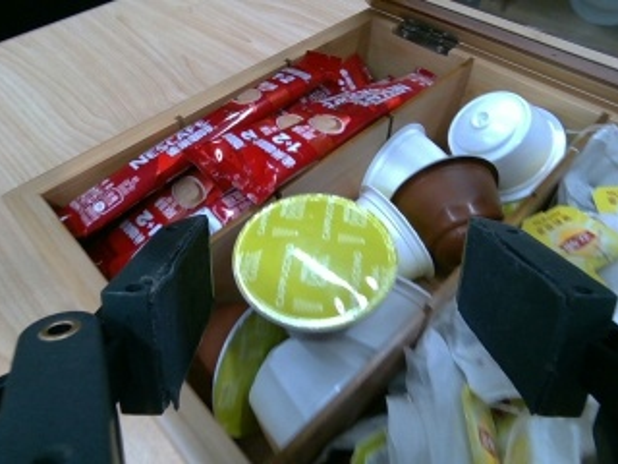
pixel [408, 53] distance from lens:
244 mm
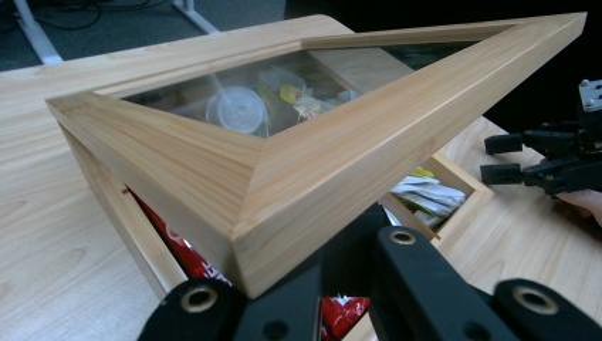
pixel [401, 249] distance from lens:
69 mm
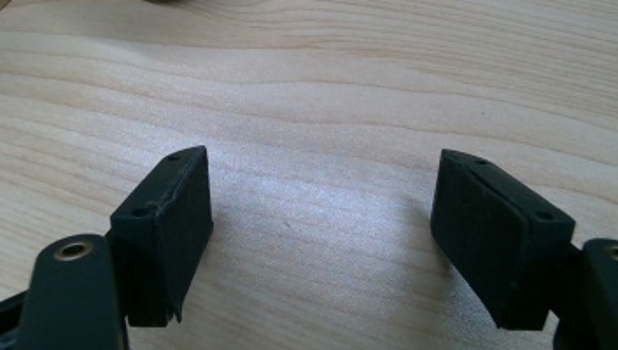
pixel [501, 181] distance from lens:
77 mm
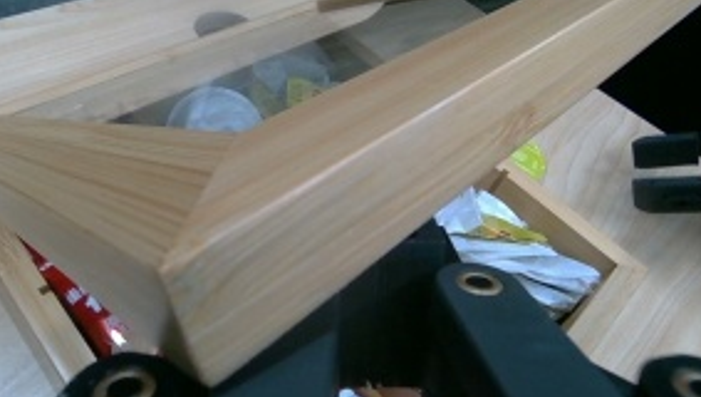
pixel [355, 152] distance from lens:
64 mm
